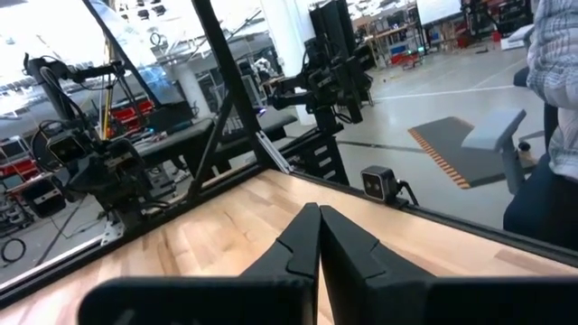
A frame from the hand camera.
What is the depth separation between the point at 329,41 and the point at 66,73, the farther of the two?
Answer: Around 0.196m.
What's the spatial distance between the point at 254,135 and the point at 304,97?
Answer: Around 0.238m.
Farther one, the point at 469,96 or the point at 48,179?
Answer: The point at 469,96.
Find the distance between the point at 254,135 and the camera.
Answer: Around 0.824m.
Quick one: the point at 459,115 nearer the lens than the point at 304,97?
Answer: No.
